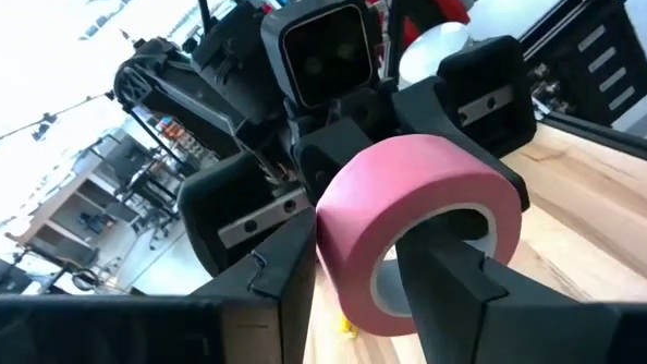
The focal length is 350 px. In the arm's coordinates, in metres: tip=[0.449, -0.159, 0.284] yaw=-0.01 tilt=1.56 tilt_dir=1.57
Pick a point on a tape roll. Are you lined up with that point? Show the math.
Tape roll: at (413, 180)
Where the gripper would land if it went straight down: (359, 232)
Gap right in the image ≈ 0.024 m
Gap up in the image ≈ -0.017 m (measured parallel to the ground, though from here the point appears above the landing spot)
Image right, in the arm's axes = (cos(yaw), sin(yaw)) = (cos(-0.01), sin(-0.01)) = (1.000, -0.010)
Image up, in the arm's axes = (-sin(yaw), cos(yaw)) = (0.010, 1.000)
Move = gap right * image right + gap up * image up = 0.024 * (1.000, -0.010) + (-0.017) * (0.010, 1.000) = (0.024, -0.017) m
New position = tip + move = (0.449, -0.159) + (0.024, -0.017) = (0.473, -0.176) m
Distance to move = sqrt(0.024^2 + (-0.017)^2) = 0.029 m
Lined up (within 0.02 m)? 0.029 >= 0.02, so no
